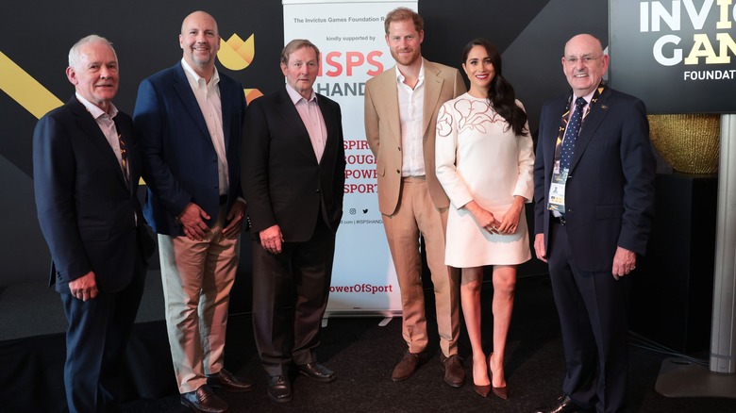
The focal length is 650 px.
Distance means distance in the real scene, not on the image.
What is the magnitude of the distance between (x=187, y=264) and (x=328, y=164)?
82 cm

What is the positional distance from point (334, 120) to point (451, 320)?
1.20 meters

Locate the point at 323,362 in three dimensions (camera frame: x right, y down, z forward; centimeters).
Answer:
(-25, 88, 366)

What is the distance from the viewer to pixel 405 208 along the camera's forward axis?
3373mm

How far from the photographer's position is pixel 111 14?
4332 millimetres

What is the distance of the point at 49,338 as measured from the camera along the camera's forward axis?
10.8 feet

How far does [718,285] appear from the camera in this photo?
10.4 ft

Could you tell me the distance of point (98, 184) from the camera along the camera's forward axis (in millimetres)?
2412

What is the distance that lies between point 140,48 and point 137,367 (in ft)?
7.32

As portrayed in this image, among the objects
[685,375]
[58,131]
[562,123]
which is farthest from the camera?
[685,375]

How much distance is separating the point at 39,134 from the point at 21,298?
2445mm

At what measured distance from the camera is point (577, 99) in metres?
2.69

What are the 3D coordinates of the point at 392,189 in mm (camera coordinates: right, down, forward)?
(124, -90, 3348)

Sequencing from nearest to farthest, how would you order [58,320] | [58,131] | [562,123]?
[58,131], [562,123], [58,320]

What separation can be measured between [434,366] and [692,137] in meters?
1.83

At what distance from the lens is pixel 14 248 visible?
455 centimetres

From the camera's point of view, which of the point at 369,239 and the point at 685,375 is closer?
the point at 685,375

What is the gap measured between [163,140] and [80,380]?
3.50 feet

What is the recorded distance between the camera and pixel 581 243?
8.61 ft

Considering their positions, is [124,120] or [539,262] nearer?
[124,120]

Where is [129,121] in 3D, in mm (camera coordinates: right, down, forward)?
(-982, -352, 2678)

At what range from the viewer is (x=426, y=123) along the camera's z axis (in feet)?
10.7

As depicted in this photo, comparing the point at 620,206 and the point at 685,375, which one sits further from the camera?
the point at 685,375
